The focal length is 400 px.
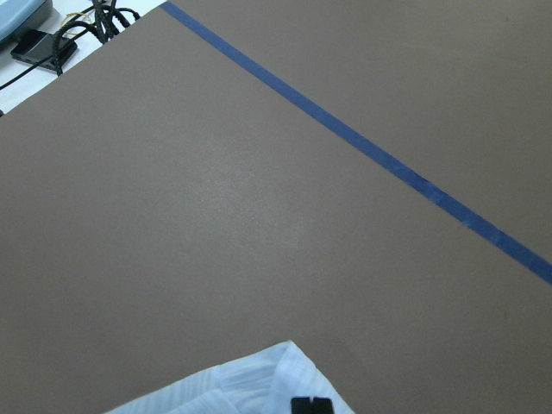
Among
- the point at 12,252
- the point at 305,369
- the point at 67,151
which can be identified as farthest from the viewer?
the point at 67,151

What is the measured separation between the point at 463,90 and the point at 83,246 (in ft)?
0.89

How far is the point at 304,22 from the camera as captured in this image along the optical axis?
32.0 cm

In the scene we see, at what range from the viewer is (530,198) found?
230 mm

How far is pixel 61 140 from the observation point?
0.966 feet

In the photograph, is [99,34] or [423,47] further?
[99,34]

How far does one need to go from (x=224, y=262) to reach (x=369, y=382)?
0.10 meters

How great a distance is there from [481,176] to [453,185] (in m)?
0.02

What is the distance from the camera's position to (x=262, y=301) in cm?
22.2

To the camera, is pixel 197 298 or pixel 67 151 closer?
pixel 197 298

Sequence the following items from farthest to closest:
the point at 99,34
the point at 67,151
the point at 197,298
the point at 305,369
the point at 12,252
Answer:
the point at 99,34, the point at 67,151, the point at 12,252, the point at 197,298, the point at 305,369

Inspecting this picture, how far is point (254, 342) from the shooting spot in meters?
0.21

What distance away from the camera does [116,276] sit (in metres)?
0.24

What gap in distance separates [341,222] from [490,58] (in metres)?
0.17

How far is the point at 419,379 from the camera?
0.20 meters

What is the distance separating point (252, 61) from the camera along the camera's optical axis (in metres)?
0.31

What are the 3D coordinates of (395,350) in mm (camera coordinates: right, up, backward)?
(60, -74, -202)

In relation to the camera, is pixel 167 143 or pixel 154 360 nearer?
pixel 154 360

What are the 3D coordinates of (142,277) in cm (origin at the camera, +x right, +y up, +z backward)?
(-8.0, -4.3, -23.7)

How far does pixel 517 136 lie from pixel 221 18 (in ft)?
0.80

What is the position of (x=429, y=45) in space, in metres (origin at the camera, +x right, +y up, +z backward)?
(0.112, 0.118, -0.294)

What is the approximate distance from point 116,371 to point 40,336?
54 millimetres

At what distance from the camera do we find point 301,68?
298 mm
